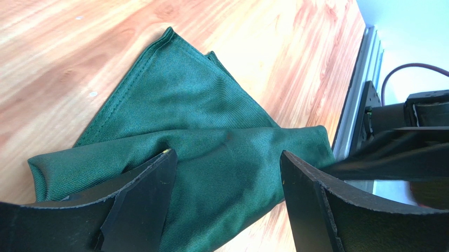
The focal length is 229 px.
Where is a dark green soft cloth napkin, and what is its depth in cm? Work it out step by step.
Location: (211, 131)
Opposite edges: (112, 92), (243, 229)
Size in pixels = sqrt((243 - 112)**2 + (229 - 92)**2) = 190 px
Real size ~ 14.4 cm
Distance from the camera = focal length * real size / size in pixels = 229 * 14.4 / 190 = 17.4 cm
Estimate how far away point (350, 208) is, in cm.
6.5
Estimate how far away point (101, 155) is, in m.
0.125
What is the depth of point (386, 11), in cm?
52.3
